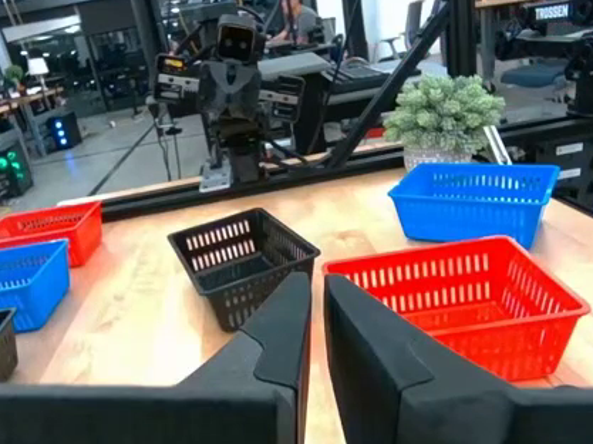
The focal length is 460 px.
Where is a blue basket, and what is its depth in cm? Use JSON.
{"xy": [461, 201], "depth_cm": 45.1}
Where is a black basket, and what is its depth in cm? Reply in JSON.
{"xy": [241, 251], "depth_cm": 53.5}
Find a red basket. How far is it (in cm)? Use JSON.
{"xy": [471, 291], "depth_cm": 37.9}
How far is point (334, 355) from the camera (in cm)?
9.0
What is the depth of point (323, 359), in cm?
35.7
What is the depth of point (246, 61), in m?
0.58
